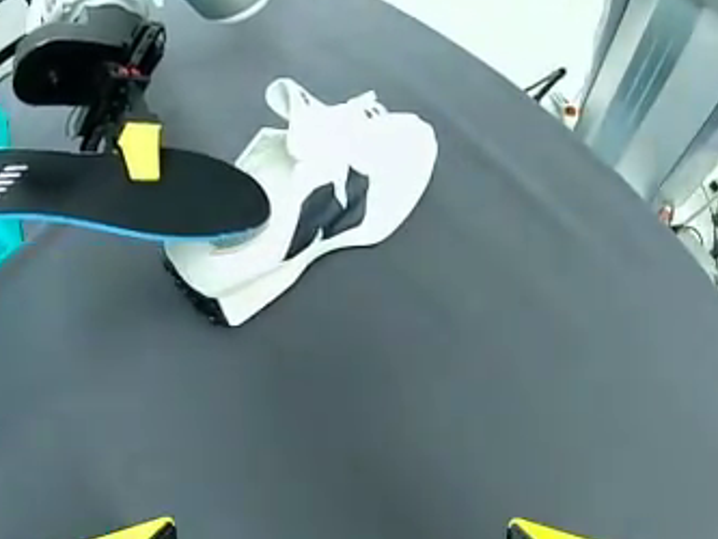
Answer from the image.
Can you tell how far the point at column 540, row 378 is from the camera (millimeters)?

374mm

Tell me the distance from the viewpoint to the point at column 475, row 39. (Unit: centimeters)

196.5cm

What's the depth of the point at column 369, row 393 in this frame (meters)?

0.367m

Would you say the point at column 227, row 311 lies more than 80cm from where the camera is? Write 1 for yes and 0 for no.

0

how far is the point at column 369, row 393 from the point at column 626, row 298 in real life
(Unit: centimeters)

28.6cm

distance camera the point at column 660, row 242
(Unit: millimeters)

456mm

